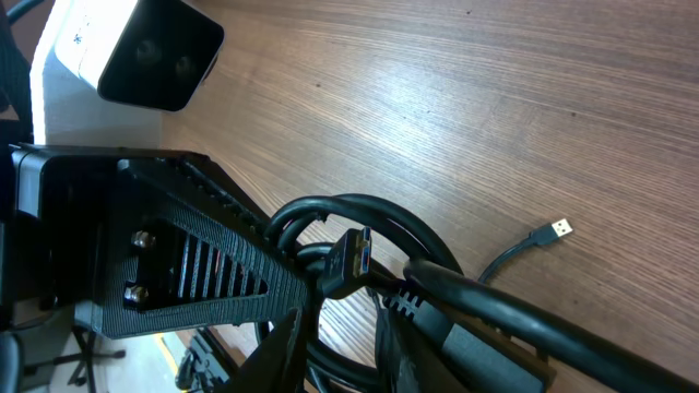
[request] State how much farther from the camera the spot at pixel (465, 177) is than the spot at pixel (229, 321).
[reply] 23.3 cm
[request] State how much farther from the camera the spot at pixel (446, 187) is than the spot at pixel (368, 204).
[reply] 25.0 cm
[request] State how much farther from the camera the spot at pixel (569, 51) is than the spot at pixel (104, 142).
[reply] 18.1 cm
